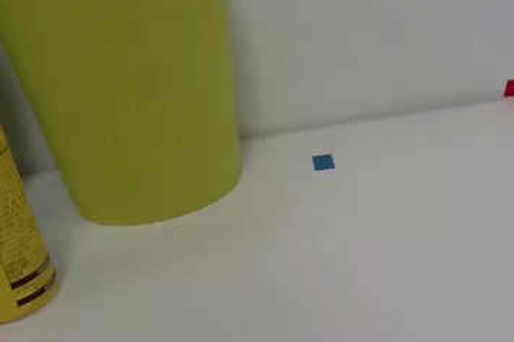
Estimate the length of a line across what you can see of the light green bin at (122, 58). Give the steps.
True span: about 16.8 cm
Edges: (17, 80), (229, 52)
Span in the image = sqrt((229 - 17)^2 + (80 - 52)^2) = 214 px
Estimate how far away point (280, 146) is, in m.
0.59
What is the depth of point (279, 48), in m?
0.58
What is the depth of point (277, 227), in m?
0.43
